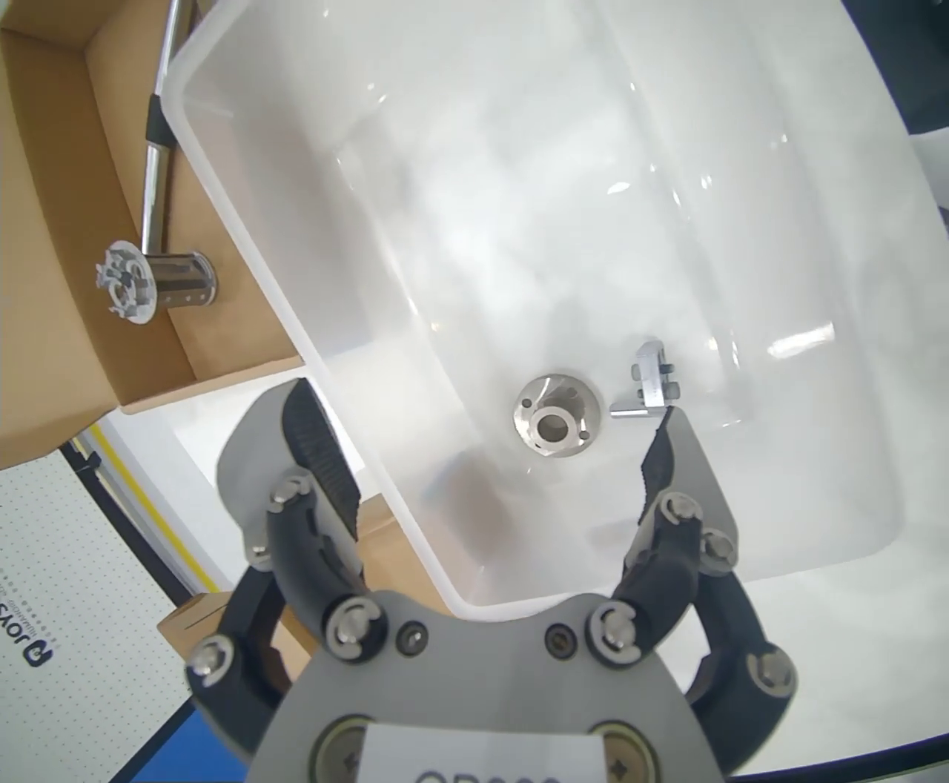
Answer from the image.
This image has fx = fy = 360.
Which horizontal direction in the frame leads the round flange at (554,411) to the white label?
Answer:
left
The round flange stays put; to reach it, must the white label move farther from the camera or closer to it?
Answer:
farther
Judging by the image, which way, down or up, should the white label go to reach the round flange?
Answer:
up
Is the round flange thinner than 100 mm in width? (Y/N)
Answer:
Y
